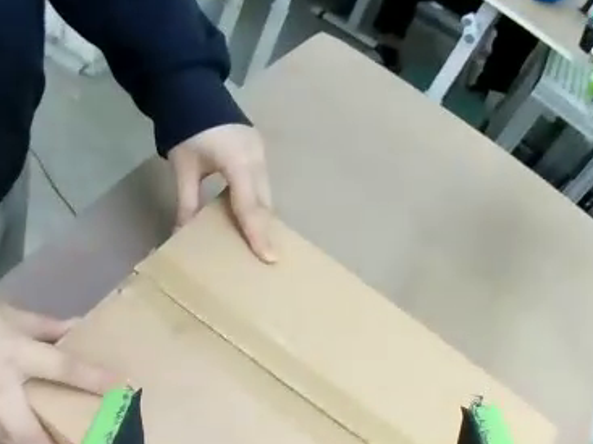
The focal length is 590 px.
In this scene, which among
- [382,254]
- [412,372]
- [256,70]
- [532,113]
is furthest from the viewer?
[256,70]

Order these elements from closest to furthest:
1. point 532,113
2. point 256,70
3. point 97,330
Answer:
point 97,330 < point 532,113 < point 256,70

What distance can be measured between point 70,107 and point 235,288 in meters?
1.744

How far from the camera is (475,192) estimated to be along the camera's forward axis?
801 mm

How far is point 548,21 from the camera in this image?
1.555 meters

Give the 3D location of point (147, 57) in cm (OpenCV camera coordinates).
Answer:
(-12.1, -13.8, 46.4)

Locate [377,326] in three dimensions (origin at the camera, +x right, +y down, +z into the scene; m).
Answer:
(0.063, 0.080, 0.446)

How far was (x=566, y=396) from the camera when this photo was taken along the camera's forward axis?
61.9cm

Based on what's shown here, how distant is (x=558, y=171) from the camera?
215.1 cm

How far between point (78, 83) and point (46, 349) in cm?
191.6

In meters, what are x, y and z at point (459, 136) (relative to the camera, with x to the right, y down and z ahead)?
(0.252, -0.134, 0.880)

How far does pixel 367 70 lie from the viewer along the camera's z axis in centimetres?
90.8

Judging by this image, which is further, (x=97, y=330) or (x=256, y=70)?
(x=256, y=70)

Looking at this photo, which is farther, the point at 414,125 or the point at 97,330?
the point at 414,125

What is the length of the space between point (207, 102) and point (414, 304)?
0.316m

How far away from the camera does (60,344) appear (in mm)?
346

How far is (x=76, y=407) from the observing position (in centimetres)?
32.3

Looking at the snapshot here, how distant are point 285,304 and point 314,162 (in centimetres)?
31.8

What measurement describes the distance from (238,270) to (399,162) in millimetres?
409

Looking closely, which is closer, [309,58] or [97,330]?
[97,330]

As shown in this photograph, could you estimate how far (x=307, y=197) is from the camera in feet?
2.197

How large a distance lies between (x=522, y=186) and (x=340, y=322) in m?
0.543

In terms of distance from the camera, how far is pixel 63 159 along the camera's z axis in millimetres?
1781
